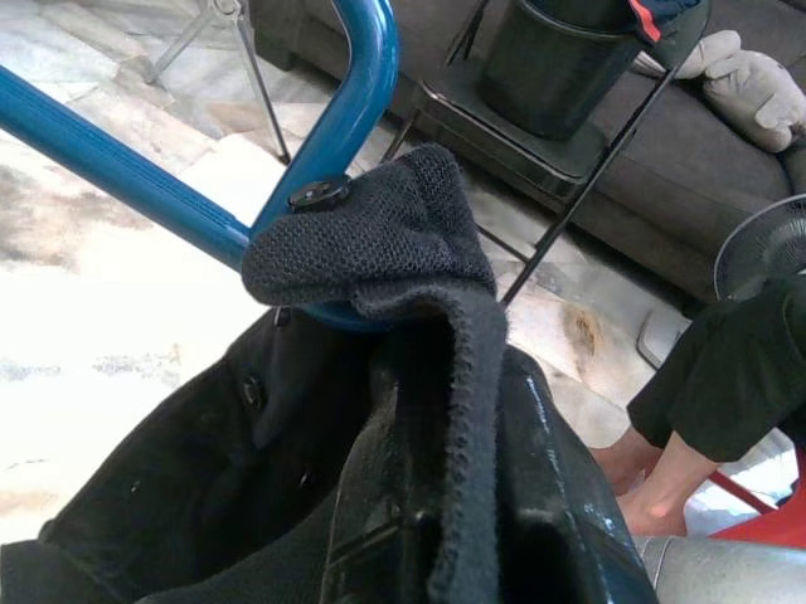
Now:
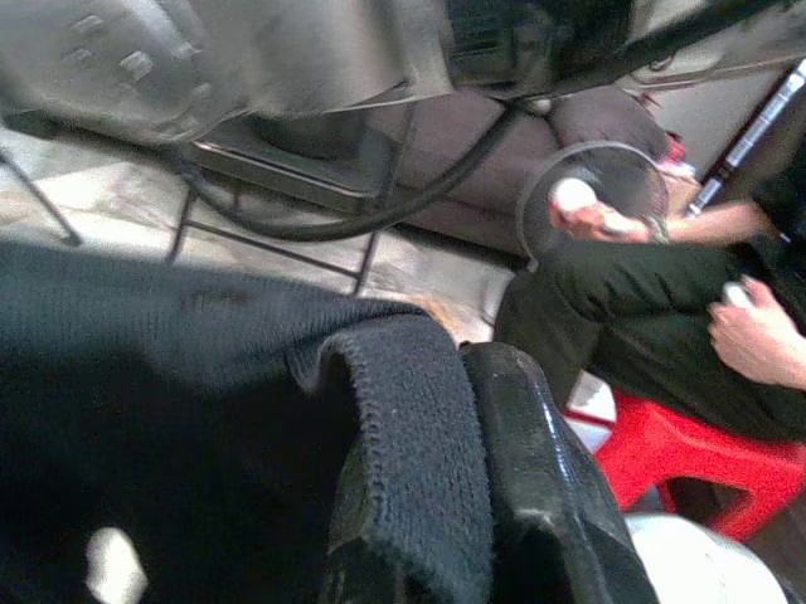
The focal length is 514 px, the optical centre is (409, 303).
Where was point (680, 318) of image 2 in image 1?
out of view
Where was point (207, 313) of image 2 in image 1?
moved
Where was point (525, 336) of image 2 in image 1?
[720, 365]
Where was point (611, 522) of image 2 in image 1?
on the gripper
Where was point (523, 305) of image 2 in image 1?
[729, 329]
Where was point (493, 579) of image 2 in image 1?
on the gripper
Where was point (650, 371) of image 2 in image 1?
out of view
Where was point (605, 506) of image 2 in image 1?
on the gripper
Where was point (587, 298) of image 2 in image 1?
out of view
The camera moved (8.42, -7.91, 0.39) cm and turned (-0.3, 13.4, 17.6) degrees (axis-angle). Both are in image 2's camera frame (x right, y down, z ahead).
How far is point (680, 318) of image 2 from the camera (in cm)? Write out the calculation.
In image 1: out of view, so can't triangulate
Depth by eye ≈ 73.0 cm
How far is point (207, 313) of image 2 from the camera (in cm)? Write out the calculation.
In image 1: it moved, so can't triangulate
Depth by eye ≈ 7.9 cm
